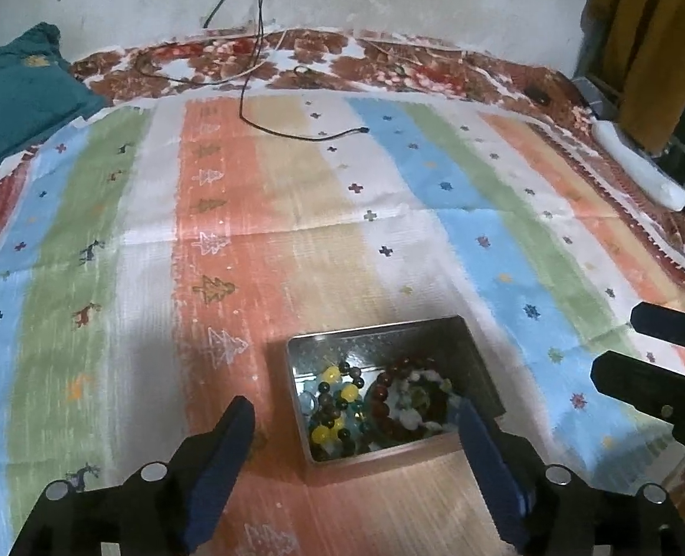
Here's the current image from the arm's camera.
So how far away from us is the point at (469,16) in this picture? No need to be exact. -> 0.89 meters or so.
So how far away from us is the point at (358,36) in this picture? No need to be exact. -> 0.87 meters or so.
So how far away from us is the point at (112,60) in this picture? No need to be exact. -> 0.67 meters or so.
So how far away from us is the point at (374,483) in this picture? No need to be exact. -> 0.23 meters or so.
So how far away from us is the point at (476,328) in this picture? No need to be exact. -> 0.34 meters or so.
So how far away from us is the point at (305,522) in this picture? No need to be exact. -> 0.21 meters or so.
